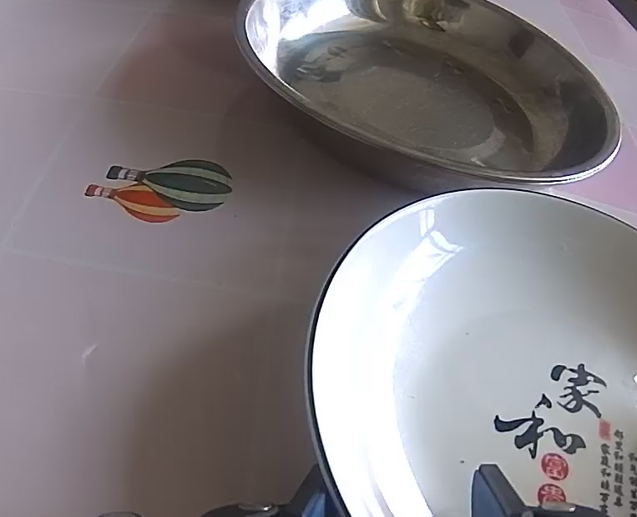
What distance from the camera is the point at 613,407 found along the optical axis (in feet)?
0.626

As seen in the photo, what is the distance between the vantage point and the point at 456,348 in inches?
7.59

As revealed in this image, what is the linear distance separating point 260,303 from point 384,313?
47mm

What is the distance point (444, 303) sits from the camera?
0.198 metres

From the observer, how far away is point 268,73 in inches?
9.58

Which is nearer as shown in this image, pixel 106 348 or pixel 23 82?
pixel 106 348

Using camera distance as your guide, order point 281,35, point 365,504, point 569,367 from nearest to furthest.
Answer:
point 365,504 < point 569,367 < point 281,35

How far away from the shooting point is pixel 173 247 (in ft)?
0.722

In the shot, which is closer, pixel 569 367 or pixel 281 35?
pixel 569 367

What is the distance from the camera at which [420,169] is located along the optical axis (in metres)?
0.237

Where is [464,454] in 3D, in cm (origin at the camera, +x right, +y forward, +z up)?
(4.2, 17.0, -5.6)

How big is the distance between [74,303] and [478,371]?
0.439 ft

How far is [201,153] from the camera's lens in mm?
259

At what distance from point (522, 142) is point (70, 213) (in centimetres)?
21.9

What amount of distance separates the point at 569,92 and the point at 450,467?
23.8 cm

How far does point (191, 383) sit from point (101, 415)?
30 mm

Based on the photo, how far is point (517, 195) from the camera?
0.213 m

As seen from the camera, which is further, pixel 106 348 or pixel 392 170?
pixel 392 170

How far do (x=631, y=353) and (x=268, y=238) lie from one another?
0.141 meters

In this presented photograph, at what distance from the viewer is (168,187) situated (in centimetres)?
24.1

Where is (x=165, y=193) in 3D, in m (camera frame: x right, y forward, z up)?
(-0.060, 0.239, 0.026)

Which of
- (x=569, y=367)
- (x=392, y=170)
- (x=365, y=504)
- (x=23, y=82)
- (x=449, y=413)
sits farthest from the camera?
(x=23, y=82)

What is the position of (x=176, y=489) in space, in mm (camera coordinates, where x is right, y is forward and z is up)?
(-41, 161, -62)
